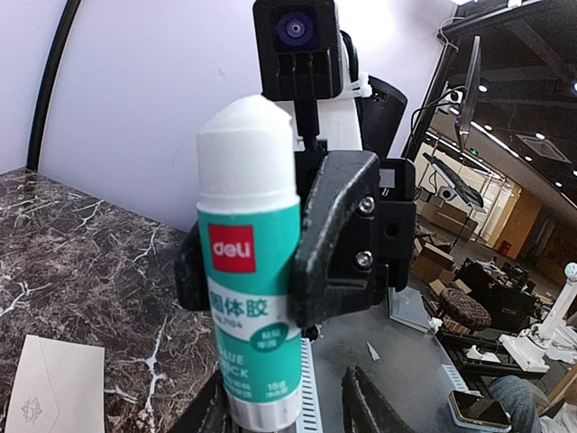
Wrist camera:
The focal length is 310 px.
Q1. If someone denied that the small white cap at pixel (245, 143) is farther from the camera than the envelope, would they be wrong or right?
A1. right

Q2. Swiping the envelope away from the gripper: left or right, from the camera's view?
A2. left

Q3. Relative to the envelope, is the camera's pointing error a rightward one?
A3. yes

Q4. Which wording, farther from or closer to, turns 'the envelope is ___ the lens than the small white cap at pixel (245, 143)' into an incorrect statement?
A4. closer to

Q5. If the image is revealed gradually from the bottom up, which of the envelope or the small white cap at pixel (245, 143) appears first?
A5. the envelope

